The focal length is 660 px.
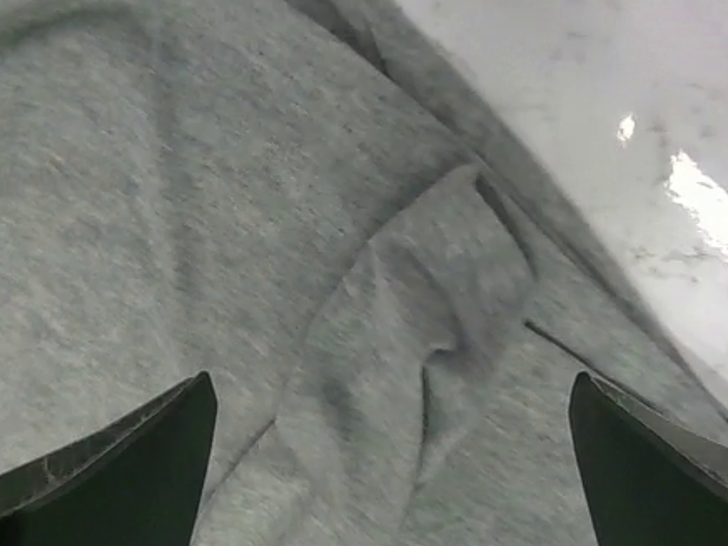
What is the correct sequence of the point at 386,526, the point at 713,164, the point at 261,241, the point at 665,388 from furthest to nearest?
the point at 386,526
the point at 261,241
the point at 665,388
the point at 713,164

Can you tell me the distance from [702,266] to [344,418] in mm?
125

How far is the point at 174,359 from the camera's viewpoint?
241mm

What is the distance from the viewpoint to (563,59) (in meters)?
0.17

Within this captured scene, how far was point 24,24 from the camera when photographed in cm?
21.7

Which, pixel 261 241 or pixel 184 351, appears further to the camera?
pixel 184 351

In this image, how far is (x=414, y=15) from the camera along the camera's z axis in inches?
7.19

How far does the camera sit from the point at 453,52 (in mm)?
183

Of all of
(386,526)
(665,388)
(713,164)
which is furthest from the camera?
(386,526)

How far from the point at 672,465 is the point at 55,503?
0.276 feet

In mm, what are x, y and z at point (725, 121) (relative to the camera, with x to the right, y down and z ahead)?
(95, -40, 168)

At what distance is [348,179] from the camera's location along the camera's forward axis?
202mm

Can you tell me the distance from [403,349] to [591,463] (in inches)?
3.56

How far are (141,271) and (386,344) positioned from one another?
91mm

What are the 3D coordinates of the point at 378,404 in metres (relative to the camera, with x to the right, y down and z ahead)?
(0.005, 0.045, 0.222)

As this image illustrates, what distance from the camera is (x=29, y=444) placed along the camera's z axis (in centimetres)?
27.5

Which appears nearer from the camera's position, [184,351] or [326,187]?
[326,187]

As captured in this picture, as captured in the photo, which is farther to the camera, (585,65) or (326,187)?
(326,187)

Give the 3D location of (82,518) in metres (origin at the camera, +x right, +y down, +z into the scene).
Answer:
(-0.038, 0.033, 0.089)

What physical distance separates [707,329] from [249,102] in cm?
15.3

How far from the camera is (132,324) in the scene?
0.792ft

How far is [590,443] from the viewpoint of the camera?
13.2 cm

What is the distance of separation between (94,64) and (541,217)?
0.488 feet
